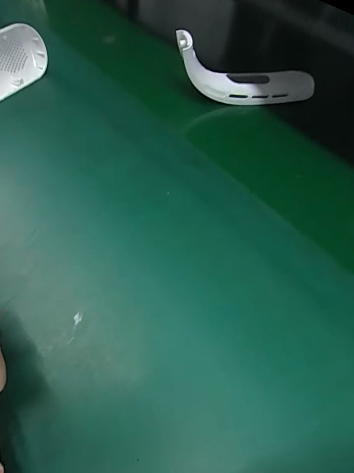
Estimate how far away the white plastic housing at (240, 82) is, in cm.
34.3
